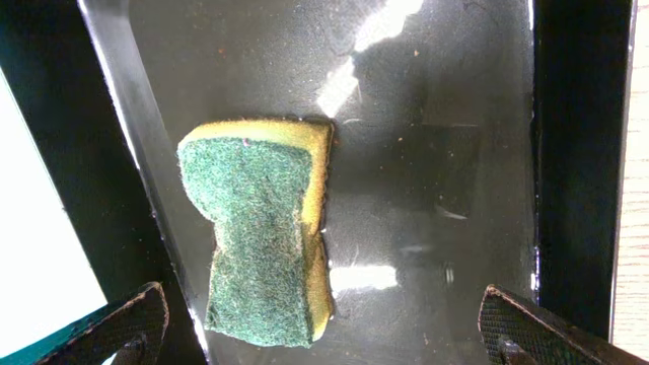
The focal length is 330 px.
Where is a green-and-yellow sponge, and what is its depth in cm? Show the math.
Location: (265, 243)
Endpoints: (253, 120), (255, 345)
Apparent span = √((255 − 253)² + (345 − 120)²) = 225 px
True span ≈ 9.5 cm
Distance from the camera = focal length × true span / apparent span = 330 × 9.5 / 225 = 13.9 cm
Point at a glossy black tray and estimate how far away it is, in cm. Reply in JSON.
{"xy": [426, 152], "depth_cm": 13.1}
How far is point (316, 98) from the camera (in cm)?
13.2
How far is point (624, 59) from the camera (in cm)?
8.1
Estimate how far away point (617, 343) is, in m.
0.15
